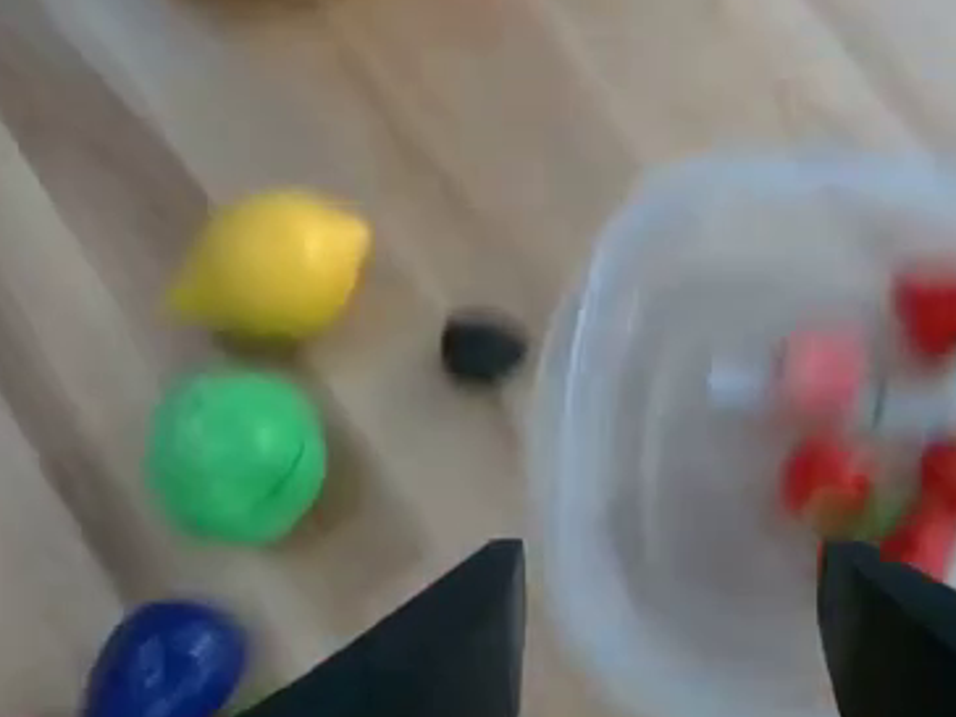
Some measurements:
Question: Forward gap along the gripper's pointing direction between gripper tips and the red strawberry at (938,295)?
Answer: 18 centimeters.

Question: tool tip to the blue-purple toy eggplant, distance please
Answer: 18 centimeters.

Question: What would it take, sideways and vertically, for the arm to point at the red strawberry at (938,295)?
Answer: 10 centimeters right / 0 centimeters up.

